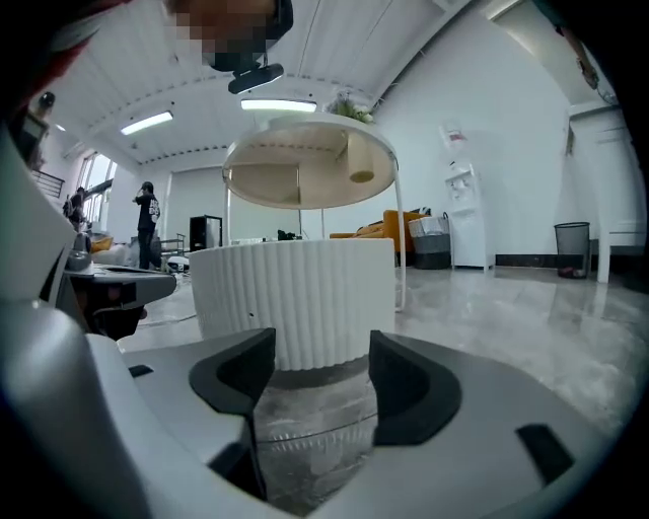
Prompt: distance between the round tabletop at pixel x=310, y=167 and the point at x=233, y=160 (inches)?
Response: The real-world distance between the round tabletop at pixel x=310, y=167 and the point at x=233, y=160 is approximately 9.3 inches.

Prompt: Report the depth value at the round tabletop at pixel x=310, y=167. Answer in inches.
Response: The camera is separated from the round tabletop at pixel x=310, y=167 by 18.0 inches.

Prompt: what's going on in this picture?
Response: a gripper with black-padded jaws faces a white ribbed, rounded piece of furniture in a bright room with white walls, a shiny floor and someone in dark clothes in the background.

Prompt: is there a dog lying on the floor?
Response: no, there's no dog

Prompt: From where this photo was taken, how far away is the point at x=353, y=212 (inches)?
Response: The point at x=353, y=212 sits 123.5 inches from the camera.

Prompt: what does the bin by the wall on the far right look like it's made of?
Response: it looks like dark metal mesh.

